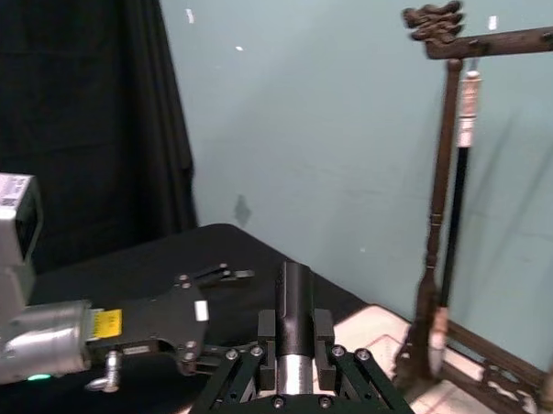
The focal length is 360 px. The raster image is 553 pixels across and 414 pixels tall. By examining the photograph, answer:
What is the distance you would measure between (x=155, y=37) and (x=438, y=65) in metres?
0.63

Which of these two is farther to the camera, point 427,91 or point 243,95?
point 243,95

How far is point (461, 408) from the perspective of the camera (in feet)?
1.14

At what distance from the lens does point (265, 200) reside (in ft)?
2.21

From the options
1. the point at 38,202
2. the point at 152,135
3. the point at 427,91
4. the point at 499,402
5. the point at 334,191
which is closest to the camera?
the point at 38,202

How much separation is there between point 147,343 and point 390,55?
0.38 metres

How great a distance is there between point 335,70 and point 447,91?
23.5 centimetres

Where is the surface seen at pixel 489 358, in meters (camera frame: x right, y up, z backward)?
(0.169, -0.121, -0.283)

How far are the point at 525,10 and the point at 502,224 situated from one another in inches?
7.40

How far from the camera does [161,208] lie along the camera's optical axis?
861mm

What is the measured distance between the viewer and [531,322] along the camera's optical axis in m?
0.35

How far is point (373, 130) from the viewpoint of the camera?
1.453ft

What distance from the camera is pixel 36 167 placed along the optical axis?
0.71 metres

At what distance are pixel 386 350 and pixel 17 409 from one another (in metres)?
0.40

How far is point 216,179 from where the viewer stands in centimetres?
81.5

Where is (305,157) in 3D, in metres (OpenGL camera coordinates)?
(0.045, 0.077, -0.556)

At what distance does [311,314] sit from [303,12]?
0.45m

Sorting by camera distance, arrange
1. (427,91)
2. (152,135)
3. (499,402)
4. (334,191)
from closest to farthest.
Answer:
(499,402), (427,91), (334,191), (152,135)

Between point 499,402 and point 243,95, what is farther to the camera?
point 243,95

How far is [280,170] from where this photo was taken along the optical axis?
616 mm

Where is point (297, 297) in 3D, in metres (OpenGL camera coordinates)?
(0.009, -0.040, -0.162)

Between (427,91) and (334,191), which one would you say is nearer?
(427,91)

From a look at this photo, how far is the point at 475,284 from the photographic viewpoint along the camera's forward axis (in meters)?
0.39
